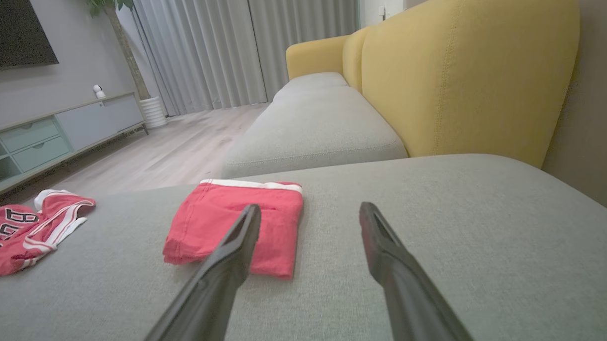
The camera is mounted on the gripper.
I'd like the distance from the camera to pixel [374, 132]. Relative to the camera, pixel [374, 132] sits at a depth of 0.749 m.
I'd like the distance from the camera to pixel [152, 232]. Relative to the camera, pixel [152, 232] sits at a depth of 0.365 m.
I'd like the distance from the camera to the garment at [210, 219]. Relative to the camera, the garment at [210, 219] sits at a depth of 0.292 m.
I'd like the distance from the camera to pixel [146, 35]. Relative to the camera, pixel [146, 35] sits at a depth of 3.585 m.
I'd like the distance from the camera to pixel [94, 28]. Relative to the camera, pixel [94, 28] sits at a depth of 2.825 m.
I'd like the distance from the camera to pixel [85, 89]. Relative to the camera, pixel [85, 89] sits at a depth of 2.631 m.
